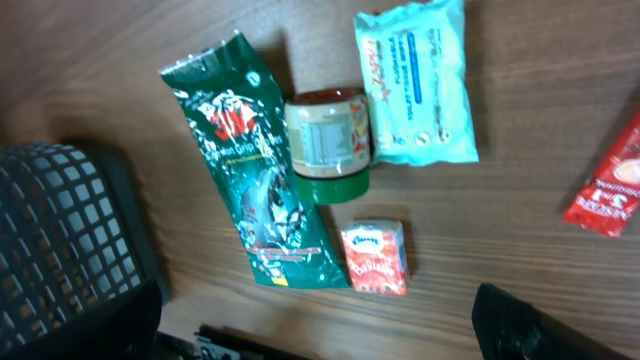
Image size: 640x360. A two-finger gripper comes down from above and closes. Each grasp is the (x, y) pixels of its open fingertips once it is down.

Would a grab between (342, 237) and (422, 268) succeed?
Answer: Yes

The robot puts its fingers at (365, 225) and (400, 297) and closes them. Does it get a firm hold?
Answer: No

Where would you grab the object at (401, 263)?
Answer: [[338, 236], [422, 248]]

